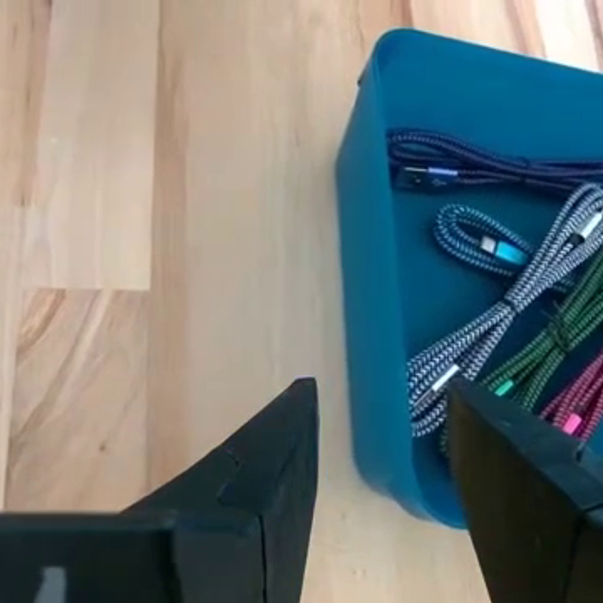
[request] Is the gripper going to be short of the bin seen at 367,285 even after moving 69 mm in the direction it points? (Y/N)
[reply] Y
